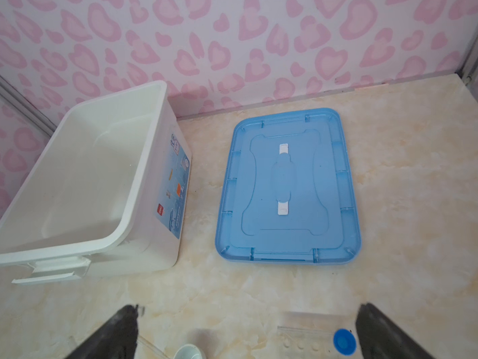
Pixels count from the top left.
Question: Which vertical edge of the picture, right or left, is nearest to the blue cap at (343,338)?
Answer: right

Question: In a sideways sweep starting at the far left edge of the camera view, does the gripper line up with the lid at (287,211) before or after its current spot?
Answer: after

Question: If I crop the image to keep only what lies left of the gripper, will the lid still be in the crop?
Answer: no

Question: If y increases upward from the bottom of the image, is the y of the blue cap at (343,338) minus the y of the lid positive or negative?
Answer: negative

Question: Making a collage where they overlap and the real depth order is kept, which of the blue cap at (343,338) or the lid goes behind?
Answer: the lid

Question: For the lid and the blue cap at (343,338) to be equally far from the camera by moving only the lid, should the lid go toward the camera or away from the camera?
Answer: toward the camera

